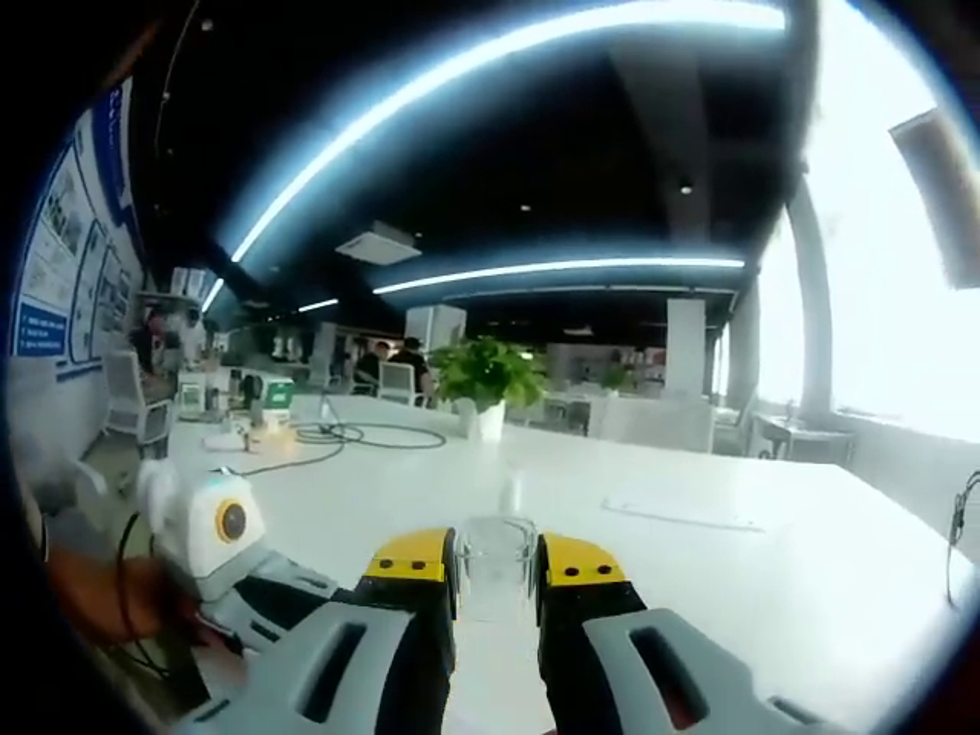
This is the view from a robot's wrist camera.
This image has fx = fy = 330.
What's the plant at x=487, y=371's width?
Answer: Roughly 27.8 cm.
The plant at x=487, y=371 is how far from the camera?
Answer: Estimated at 90.3 cm.
